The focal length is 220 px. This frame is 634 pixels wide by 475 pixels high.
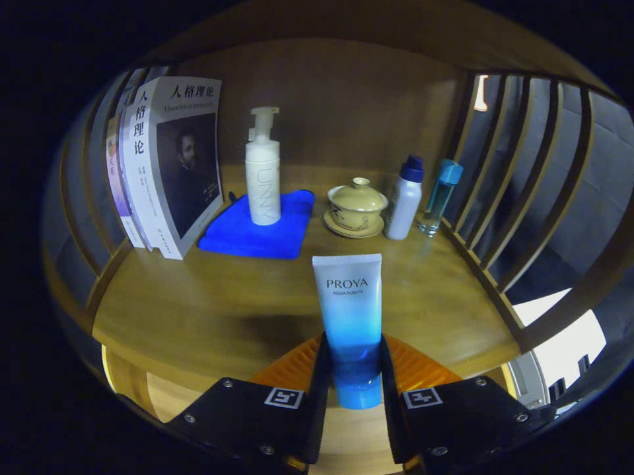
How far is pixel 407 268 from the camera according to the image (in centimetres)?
25.3

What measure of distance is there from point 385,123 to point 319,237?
235 millimetres

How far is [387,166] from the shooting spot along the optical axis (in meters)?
0.343

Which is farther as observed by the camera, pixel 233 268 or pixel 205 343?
pixel 233 268

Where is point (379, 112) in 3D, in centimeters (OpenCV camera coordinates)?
(8.8, -22.9, 27.8)

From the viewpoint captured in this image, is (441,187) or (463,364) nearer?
(463,364)

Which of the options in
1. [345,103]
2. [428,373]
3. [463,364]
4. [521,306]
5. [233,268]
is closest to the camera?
[428,373]

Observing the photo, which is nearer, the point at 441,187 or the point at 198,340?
the point at 198,340

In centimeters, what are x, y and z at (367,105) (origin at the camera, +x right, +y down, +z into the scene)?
(6.7, -23.8, 27.0)

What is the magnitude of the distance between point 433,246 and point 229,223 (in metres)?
0.296

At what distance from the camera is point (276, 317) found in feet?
0.622

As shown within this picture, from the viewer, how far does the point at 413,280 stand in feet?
0.769

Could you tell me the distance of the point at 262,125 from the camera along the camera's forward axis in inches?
8.30

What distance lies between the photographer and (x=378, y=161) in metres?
0.337

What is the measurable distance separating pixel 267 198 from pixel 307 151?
0.407 feet

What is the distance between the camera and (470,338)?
158 millimetres

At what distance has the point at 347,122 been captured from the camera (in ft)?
0.959

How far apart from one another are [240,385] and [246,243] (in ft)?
0.681

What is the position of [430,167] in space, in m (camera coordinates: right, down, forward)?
(0.202, -0.152, 0.337)

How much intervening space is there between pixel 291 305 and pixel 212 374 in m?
0.113

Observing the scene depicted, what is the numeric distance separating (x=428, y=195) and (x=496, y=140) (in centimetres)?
19.5

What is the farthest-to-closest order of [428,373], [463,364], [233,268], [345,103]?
[345,103], [233,268], [463,364], [428,373]

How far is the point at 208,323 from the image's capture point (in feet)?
0.577
